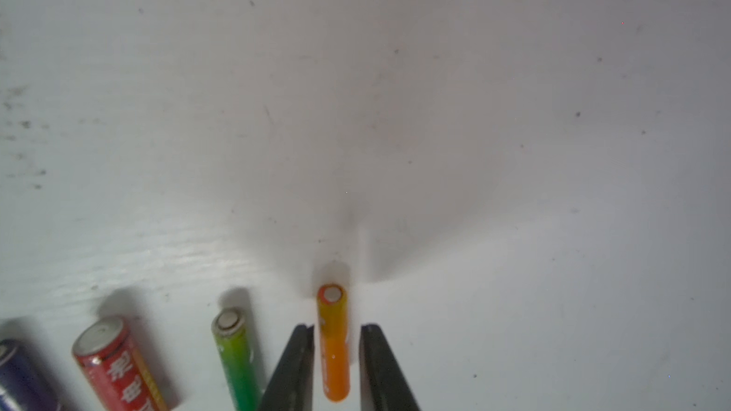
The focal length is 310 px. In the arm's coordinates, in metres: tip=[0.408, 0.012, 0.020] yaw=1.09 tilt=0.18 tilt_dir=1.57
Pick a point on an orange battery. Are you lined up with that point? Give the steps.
Orange battery: pixel (334, 346)
Going straight down, the gripper lands at: (327, 330)
Offset right in the image ≈ 0.002 m
Offset up in the image ≈ -0.006 m
Image right, in the arm's axes = (cos(yaw), sin(yaw)) = (cos(1.09), sin(1.09)) = (0.462, 0.887)
Image up, in the arm's axes = (-sin(yaw), cos(yaw)) = (-0.887, 0.462)
Move = offset right · image right + offset up · image up = 0.002 · (0.462, 0.887) + (-0.006) · (-0.887, 0.462) = (0.006, -0.001) m
New position = tip + move = (0.408, 0.012) + (0.006, -0.001) = (0.414, 0.011) m
Distance to move = √(0.006² + (-0.001)²) = 0.006 m
Lined up (within 0.02 m)? 0.006 < 0.02, so yes
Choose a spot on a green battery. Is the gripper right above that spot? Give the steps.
Green battery: pixel (236, 362)
Going straight down, the gripper lands at: (327, 330)
Offset right in the image ≈ -0.029 m
Offset up in the image ≈ -0.009 m
Image right, in the arm's axes = (cos(yaw), sin(yaw)) = (cos(1.09), sin(1.09)) = (0.462, 0.887)
Image up, in the arm's axes = (-sin(yaw), cos(yaw)) = (-0.887, 0.462)
Move = offset right · image right + offset up · image up = -0.029 · (0.462, 0.887) + (-0.009) · (-0.887, 0.462) = (-0.005, -0.030) m
New position = tip + move = (0.408, 0.012) + (-0.005, -0.030) = (0.403, -0.018) m
Distance to move = √((-0.005)² + (-0.030)²) = 0.030 m
Lined up (within 0.02 m)? 0.030 ≥ 0.02, so no
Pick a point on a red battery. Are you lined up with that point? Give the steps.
Red battery: pixel (124, 380)
Going straight down, the gripper lands at: (327, 330)
Offset right in the image ≈ -0.061 m
Offset up in the image ≈ -0.007 m
Image right, in the arm's axes = (cos(yaw), sin(yaw)) = (cos(1.09), sin(1.09)) = (0.462, 0.887)
Image up, in the arm's axes = (-sin(yaw), cos(yaw)) = (-0.887, 0.462)
Move = offset right · image right + offset up · image up = -0.061 · (0.462, 0.887) + (-0.007) · (-0.887, 0.462) = (-0.022, -0.057) m
New position = tip + move = (0.408, 0.012) + (-0.022, -0.057) = (0.386, -0.045) m
Distance to move = √((-0.022)² + (-0.057)²) = 0.061 m
Lined up (within 0.02 m)? 0.061 ≥ 0.02, so no
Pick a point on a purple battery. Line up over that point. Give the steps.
Purple battery: pixel (22, 394)
Going straight down, the gripper lands at: (327, 330)
Offset right in the image ≈ -0.092 m
Offset up in the image ≈ -0.012 m
Image right, in the arm's axes = (cos(yaw), sin(yaw)) = (cos(1.09), sin(1.09)) = (0.462, 0.887)
Image up, in the arm's axes = (-sin(yaw), cos(yaw)) = (-0.887, 0.462)
Move = offset right · image right + offset up · image up = -0.092 · (0.462, 0.887) + (-0.012) · (-0.887, 0.462) = (-0.032, -0.087) m
New position = tip + move = (0.408, 0.012) + (-0.032, -0.087) = (0.376, -0.075) m
Distance to move = √((-0.032)² + (-0.087)²) = 0.093 m
Lined up to begin with (within 0.02 m)? 0.093 ≥ 0.02, so no
